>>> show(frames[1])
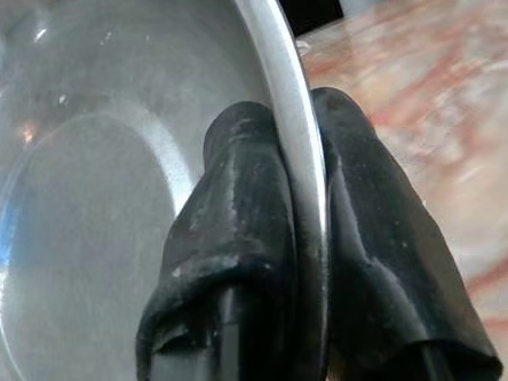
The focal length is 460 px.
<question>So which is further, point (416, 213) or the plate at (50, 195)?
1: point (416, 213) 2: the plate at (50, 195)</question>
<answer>2: the plate at (50, 195)</answer>
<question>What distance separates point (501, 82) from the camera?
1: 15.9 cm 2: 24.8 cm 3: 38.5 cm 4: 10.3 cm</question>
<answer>3: 38.5 cm</answer>
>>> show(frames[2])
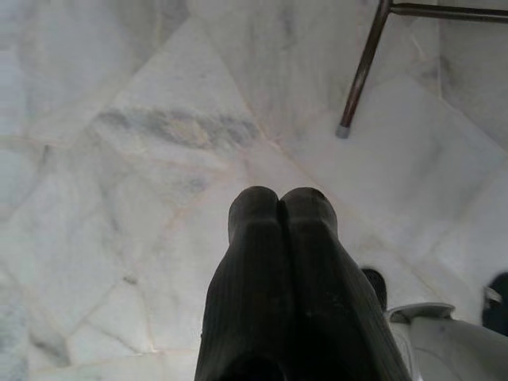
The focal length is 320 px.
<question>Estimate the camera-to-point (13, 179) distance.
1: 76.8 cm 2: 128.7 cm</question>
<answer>1: 76.8 cm</answer>
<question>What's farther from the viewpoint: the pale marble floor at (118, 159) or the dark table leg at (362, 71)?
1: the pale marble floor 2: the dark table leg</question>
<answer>1: the pale marble floor</answer>
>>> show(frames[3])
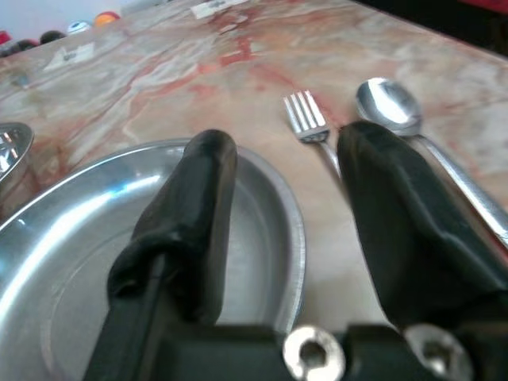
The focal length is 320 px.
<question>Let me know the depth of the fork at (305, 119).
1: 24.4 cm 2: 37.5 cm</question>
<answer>1: 24.4 cm</answer>
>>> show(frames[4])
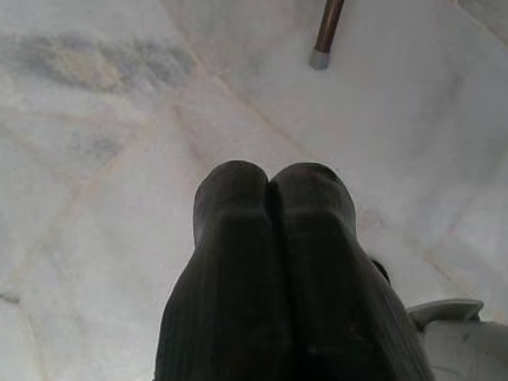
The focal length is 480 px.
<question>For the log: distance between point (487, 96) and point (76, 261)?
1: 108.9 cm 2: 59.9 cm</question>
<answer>2: 59.9 cm</answer>
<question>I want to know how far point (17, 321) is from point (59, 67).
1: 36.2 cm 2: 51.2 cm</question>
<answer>1: 36.2 cm</answer>
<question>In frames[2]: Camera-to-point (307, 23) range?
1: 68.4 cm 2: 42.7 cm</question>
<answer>1: 68.4 cm</answer>
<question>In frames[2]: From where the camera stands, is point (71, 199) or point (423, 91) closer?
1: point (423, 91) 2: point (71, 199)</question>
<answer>1: point (423, 91)</answer>
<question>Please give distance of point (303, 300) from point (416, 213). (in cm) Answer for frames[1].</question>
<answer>1.9 cm.</answer>
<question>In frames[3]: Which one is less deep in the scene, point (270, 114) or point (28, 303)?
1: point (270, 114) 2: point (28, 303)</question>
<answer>2: point (28, 303)</answer>
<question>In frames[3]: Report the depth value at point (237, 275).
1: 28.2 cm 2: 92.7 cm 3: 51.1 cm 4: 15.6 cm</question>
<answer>4: 15.6 cm</answer>
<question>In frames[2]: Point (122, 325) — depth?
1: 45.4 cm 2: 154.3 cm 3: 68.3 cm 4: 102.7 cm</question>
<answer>3: 68.3 cm</answer>
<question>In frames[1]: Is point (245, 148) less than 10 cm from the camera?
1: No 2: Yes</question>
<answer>2: Yes</answer>
